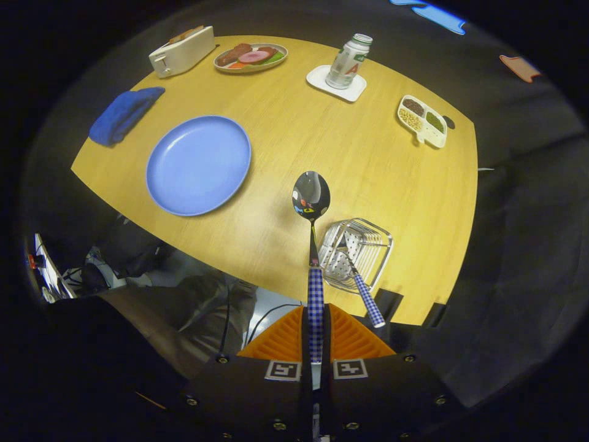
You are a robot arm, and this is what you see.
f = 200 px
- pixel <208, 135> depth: 330 millimeters
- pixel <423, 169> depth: 374 millimeters
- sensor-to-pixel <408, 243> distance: 354 millimeters
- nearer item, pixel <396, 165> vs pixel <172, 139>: pixel <172, 139>
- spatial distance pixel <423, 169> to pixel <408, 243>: 200 millimeters
